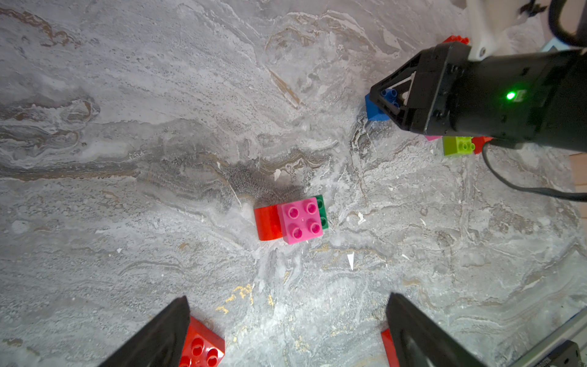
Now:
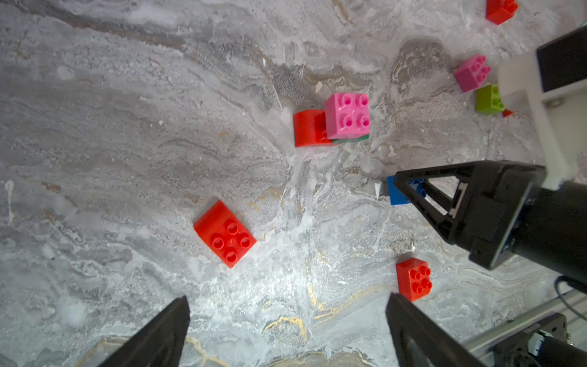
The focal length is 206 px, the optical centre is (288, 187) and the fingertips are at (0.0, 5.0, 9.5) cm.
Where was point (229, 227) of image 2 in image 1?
[195, 348]
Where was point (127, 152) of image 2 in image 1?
[87, 288]
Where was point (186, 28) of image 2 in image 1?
[137, 153]
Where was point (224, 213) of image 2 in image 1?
[189, 334]
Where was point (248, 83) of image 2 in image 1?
[204, 189]
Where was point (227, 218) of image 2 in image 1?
[191, 338]
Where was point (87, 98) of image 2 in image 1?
[44, 245]
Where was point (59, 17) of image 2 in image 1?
[12, 176]
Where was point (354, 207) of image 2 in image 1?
[328, 284]
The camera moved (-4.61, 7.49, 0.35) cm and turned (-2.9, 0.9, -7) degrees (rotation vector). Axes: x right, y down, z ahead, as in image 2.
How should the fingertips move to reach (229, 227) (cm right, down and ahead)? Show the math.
Same point in image 1: (195, 348)
Lens distortion: small, but non-square pixels can throw off triangulation
Depth by eye ≈ 17.3 cm
Right of the camera ≈ -4.9 cm
Down from the camera ≈ 3.2 cm
Offset = (right, down, depth) - fingertips = (-4.9, 3.2, 17.3) - (0.0, 5.0, 9.5) = (-4.9, -1.8, 7.8) cm
Between the fingers? no
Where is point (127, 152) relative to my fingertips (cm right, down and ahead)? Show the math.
Same point in image 1: (87, 288)
Lens distortion: small, but non-square pixels can throw off triangulation
Depth by eye ≈ 16.6 cm
Right of the camera = (x - centre x) * depth / focal length = (127 - 288) * 16.6 / 206 = -13.0 cm
Down from the camera = (y - centre y) * depth / focal length = (152 - 187) * 16.6 / 206 = -2.8 cm
Offset = (right, down, depth) - fingertips = (-13.0, -2.8, 16.6) - (0.0, 5.0, 9.5) = (-13.0, -7.8, 7.1) cm
Between the fingers? no
